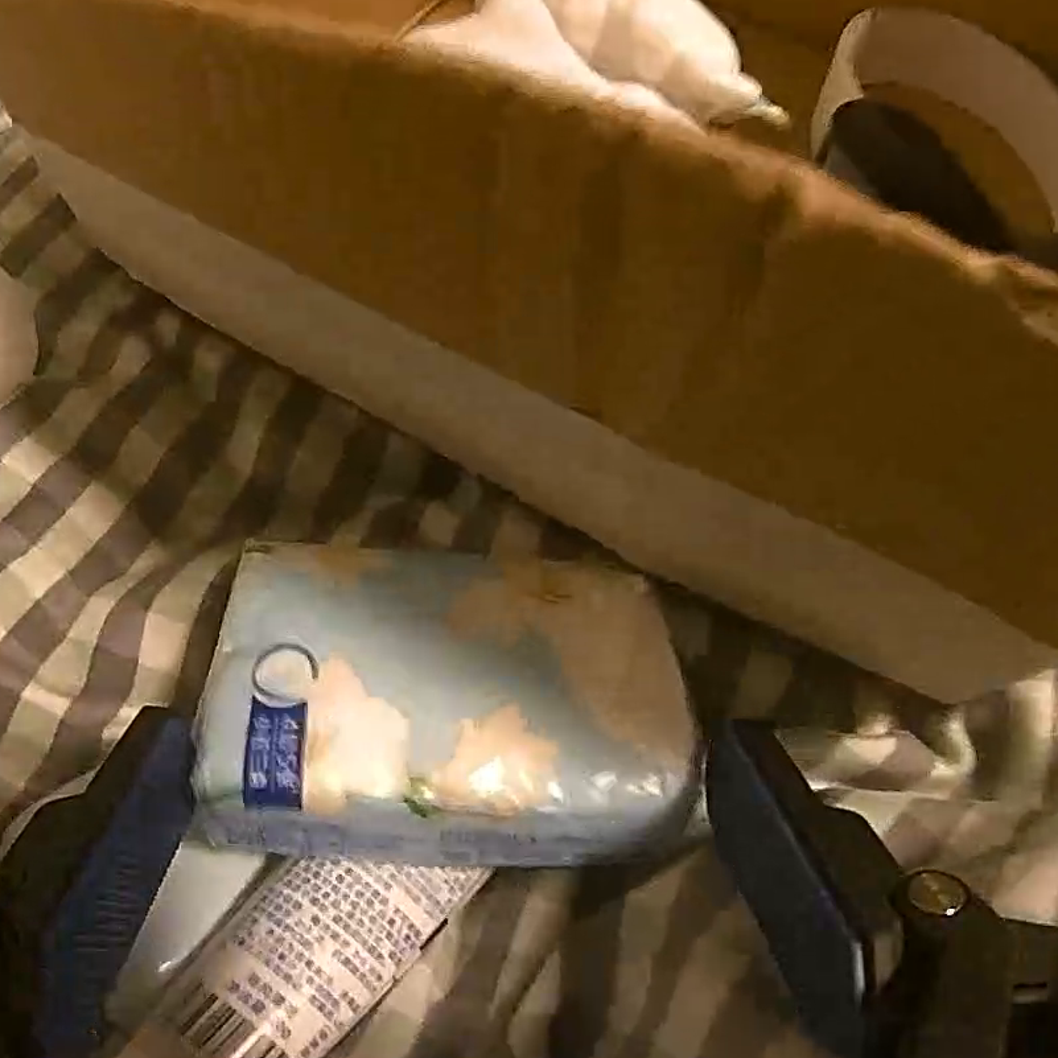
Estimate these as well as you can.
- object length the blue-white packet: 7.2 cm
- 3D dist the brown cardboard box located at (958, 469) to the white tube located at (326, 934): 10.4 cm
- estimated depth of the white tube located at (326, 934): 10.9 cm
